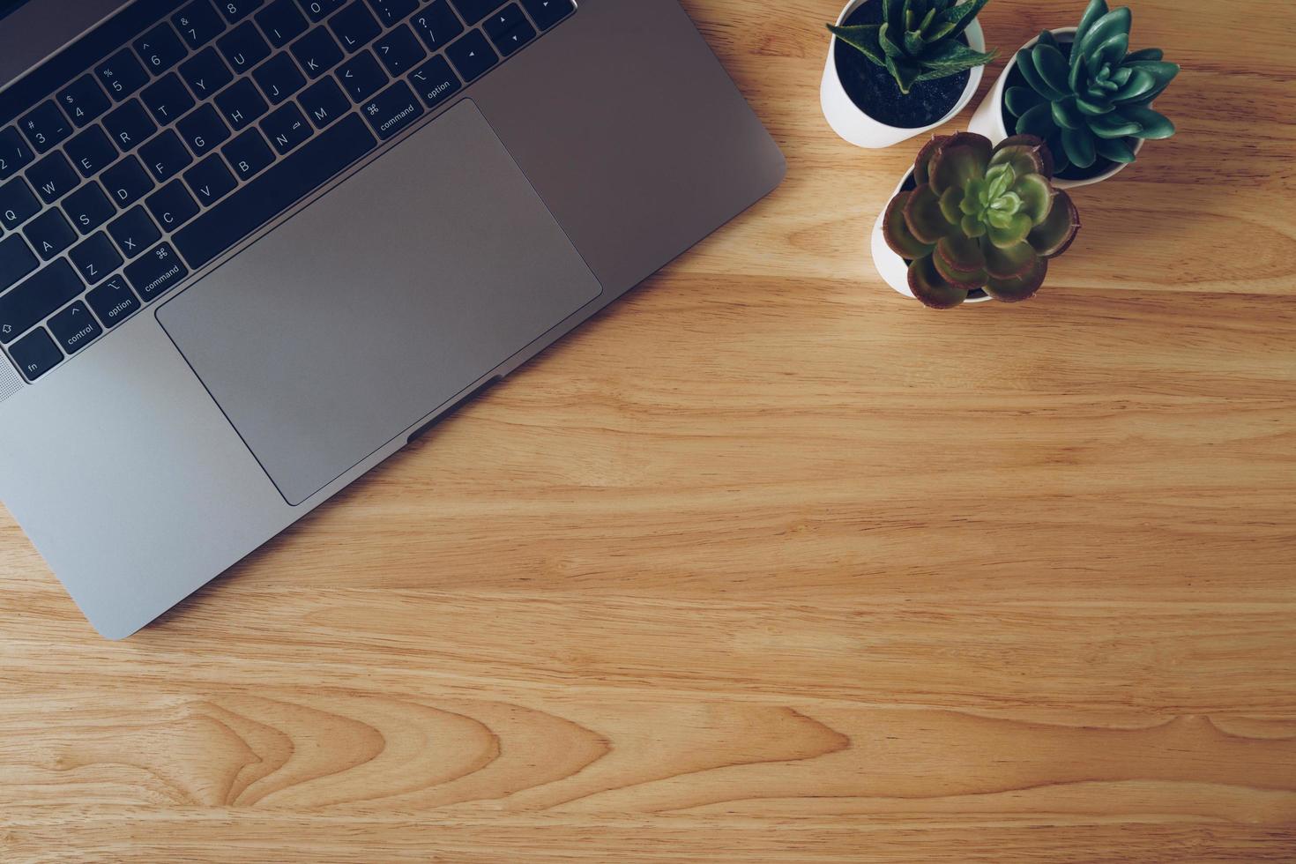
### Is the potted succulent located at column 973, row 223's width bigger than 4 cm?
yes

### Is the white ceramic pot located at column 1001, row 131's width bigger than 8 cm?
no

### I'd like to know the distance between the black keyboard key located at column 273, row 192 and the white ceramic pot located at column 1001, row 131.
30.0 cm

